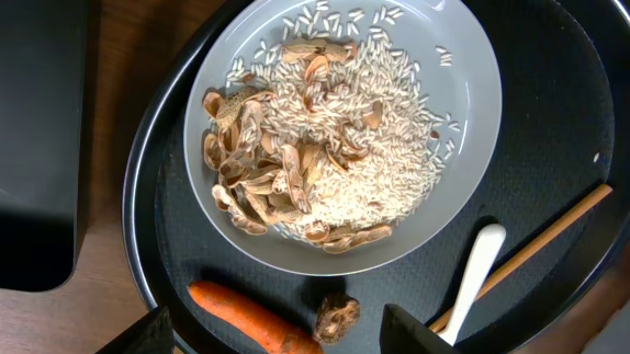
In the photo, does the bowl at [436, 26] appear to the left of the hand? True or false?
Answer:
false
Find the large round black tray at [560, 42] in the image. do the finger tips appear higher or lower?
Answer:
lower
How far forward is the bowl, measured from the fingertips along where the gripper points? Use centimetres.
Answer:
14.6 cm
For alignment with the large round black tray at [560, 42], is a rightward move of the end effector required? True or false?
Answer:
true
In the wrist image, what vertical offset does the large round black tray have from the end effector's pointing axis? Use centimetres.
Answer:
6.3 cm up
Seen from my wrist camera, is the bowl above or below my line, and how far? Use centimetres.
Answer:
7.1 cm up
